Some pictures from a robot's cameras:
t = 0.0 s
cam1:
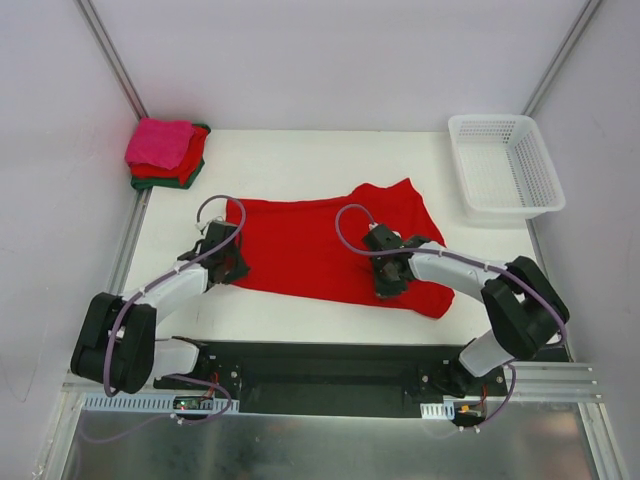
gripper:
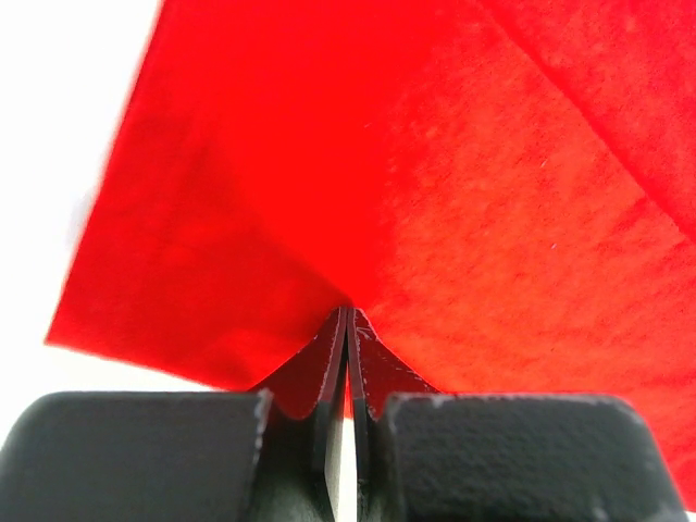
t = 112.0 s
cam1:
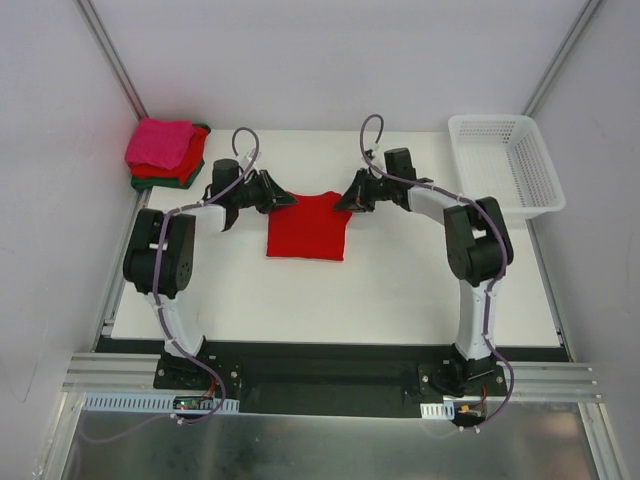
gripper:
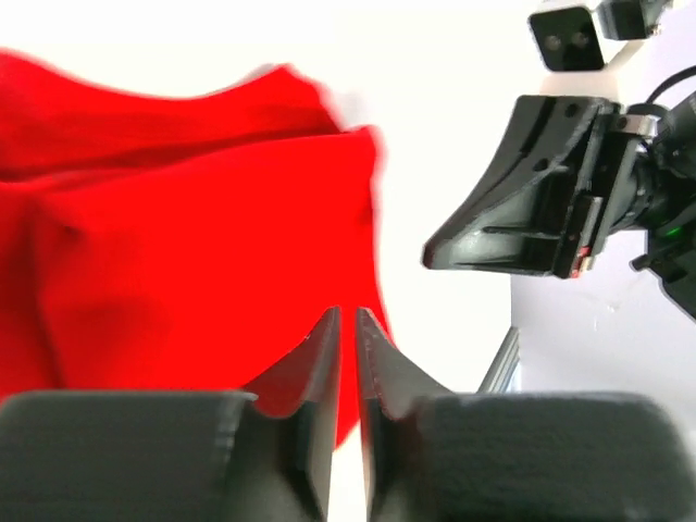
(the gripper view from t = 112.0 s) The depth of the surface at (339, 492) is thirty-one centimetres.
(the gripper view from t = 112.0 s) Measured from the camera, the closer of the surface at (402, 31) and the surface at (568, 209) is the surface at (568, 209).
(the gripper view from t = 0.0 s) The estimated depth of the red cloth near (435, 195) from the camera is fourteen centimetres.
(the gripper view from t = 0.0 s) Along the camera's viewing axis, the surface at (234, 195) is twelve centimetres out.
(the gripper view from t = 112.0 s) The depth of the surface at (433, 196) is forty-five centimetres.
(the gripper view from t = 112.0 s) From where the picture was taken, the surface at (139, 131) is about eighteen centimetres away.
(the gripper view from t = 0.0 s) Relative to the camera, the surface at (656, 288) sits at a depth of nineteen centimetres.
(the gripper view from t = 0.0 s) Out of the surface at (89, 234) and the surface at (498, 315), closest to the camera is the surface at (89, 234).
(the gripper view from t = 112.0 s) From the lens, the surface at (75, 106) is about sixteen centimetres away.
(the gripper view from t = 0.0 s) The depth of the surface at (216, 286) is thirteen centimetres.
